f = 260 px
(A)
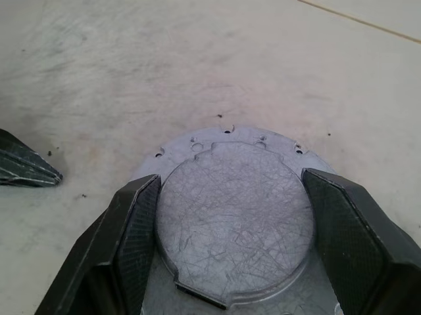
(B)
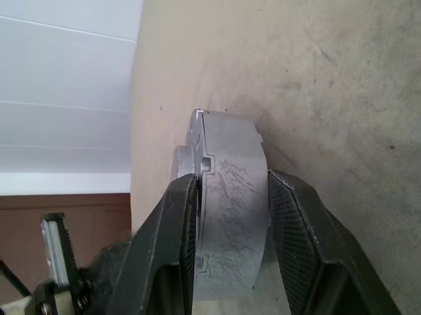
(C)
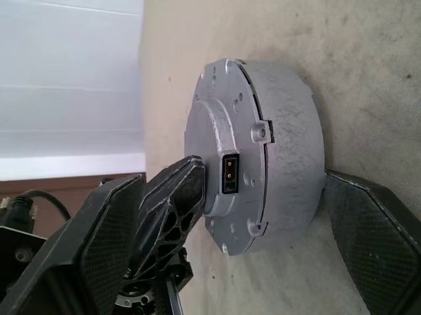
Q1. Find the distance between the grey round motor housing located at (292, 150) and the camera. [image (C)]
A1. 9.0 cm

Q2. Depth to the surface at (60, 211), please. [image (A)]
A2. 12.9 cm

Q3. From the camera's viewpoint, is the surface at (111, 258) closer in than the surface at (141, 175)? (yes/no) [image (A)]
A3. yes

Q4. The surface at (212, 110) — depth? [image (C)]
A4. 11.1 cm

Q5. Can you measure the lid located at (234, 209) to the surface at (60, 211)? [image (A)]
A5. 9.1 cm

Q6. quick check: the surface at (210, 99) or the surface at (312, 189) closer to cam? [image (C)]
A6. the surface at (312, 189)

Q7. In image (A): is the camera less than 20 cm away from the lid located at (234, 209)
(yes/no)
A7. yes

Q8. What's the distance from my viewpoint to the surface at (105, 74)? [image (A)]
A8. 19.0 cm

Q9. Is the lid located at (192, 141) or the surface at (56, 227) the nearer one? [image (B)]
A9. the lid located at (192, 141)

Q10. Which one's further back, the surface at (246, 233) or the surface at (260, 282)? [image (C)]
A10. the surface at (260, 282)

